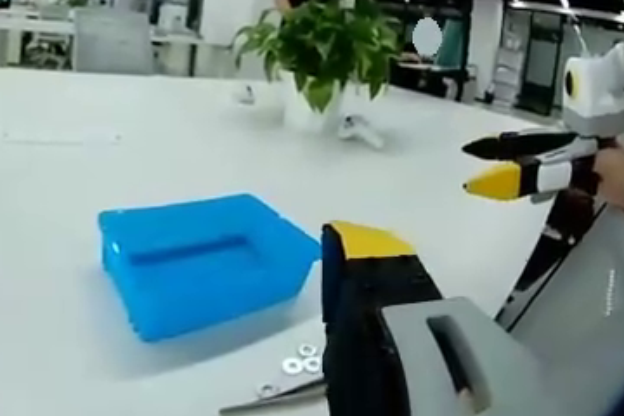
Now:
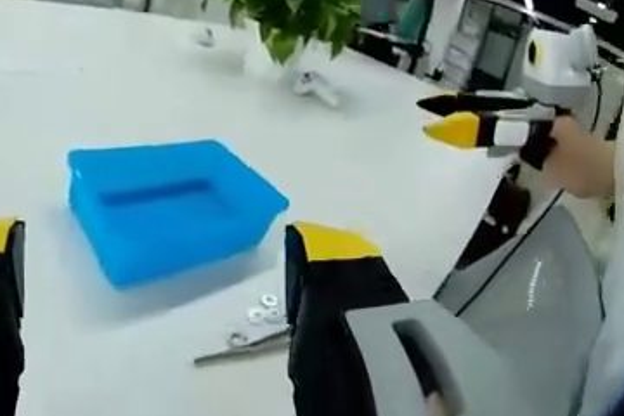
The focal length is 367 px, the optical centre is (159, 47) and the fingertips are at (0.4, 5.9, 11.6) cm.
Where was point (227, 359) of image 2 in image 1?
[256, 410]
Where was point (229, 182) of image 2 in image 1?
[266, 236]
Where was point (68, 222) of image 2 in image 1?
[101, 282]
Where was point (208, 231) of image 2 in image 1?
[242, 284]
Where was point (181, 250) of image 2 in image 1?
[210, 303]
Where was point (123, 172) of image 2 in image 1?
[155, 230]
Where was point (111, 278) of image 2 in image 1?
[142, 333]
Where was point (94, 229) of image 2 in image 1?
[126, 287]
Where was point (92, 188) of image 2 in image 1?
[124, 247]
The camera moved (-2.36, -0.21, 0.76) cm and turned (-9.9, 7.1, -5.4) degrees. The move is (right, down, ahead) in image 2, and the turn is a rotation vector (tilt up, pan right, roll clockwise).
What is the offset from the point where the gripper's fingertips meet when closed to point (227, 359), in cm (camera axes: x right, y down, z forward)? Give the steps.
Match in image 1: (256, 410)
Lens distortion: too large to triangulate
Depth by eye: about 17.7 cm
Right of the camera: about 4.5 cm
Down from the camera: about 21.0 cm
Offset = (right, down, depth) - fingertips = (4.5, 21.0, 17.7) - (0.4, 5.9, 11.6) = (4.1, 15.1, 6.1) cm
If I closed now, would that point be between the fingertips? no
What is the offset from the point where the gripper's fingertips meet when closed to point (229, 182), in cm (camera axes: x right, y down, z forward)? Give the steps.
Match in image 1: (266, 236)
Lens distortion: too large to triangulate
Depth by eye: about 35.4 cm
Right of the camera: about 7.1 cm
Down from the camera: about 13.9 cm
Offset = (right, down, depth) - fingertips = (7.1, 13.9, 35.4) - (0.4, 5.9, 11.6) = (6.7, 8.0, 23.8) cm
If I closed now, would that point be between the fingertips? no
